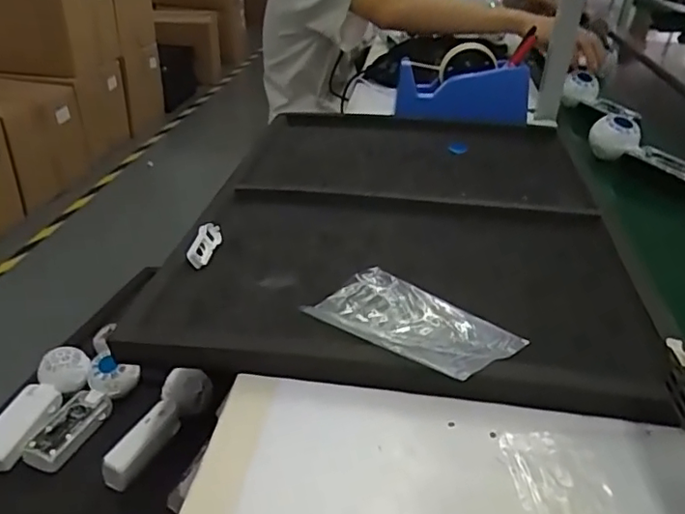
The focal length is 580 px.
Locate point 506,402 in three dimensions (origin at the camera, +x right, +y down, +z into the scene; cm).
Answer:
(11.4, 10.1, 41.0)

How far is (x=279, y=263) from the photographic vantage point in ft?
1.80

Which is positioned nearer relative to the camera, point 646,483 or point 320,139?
point 646,483

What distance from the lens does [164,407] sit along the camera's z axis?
69.2 centimetres

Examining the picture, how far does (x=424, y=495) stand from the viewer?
34.5 cm

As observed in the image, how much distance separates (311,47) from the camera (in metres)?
1.41

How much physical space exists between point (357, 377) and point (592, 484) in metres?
0.16

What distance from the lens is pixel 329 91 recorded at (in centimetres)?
149.1

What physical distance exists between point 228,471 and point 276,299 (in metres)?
0.17

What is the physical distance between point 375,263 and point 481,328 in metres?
0.12

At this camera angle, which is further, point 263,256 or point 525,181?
point 525,181

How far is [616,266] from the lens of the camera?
525 millimetres

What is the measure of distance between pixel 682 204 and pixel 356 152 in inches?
17.00

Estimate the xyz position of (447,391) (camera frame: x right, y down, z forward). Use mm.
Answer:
(74, 95, 412)

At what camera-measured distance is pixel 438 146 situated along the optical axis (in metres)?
0.81

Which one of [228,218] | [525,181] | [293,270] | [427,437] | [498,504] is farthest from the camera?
[525,181]

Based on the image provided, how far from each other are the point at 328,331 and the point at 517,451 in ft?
0.52

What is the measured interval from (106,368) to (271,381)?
1.304ft

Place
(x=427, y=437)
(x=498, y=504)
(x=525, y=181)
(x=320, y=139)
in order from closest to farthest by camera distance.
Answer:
(x=498, y=504) → (x=427, y=437) → (x=525, y=181) → (x=320, y=139)

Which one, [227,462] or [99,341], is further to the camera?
[99,341]

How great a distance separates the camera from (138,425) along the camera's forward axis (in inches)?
26.24

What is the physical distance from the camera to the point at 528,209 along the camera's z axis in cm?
62.4

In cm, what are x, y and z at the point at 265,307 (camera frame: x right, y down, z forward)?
(-6.4, 4.2, 48.1)
